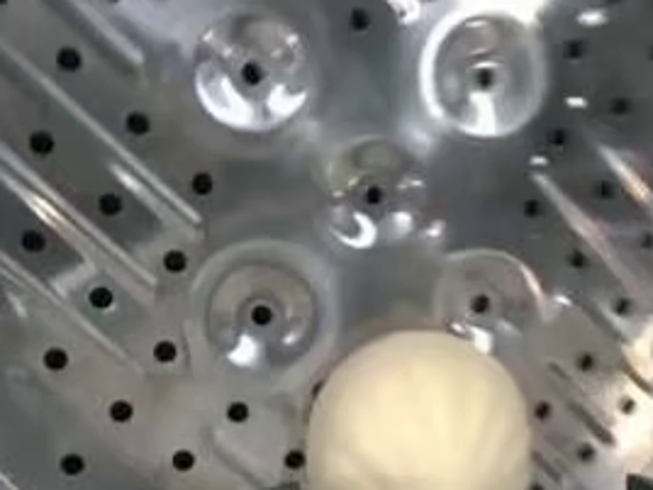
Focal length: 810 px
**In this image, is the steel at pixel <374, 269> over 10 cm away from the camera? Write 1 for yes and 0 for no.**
1

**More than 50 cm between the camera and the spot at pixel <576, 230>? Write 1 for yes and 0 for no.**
0

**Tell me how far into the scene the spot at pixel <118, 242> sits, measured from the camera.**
approx. 25.0 cm

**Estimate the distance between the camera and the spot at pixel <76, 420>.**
approx. 25.3 cm

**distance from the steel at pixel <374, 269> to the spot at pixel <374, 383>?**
approx. 4.4 cm

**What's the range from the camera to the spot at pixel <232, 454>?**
approx. 25.8 cm

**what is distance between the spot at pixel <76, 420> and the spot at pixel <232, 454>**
approx. 4.8 cm

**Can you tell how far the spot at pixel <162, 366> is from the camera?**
approx. 25.5 cm

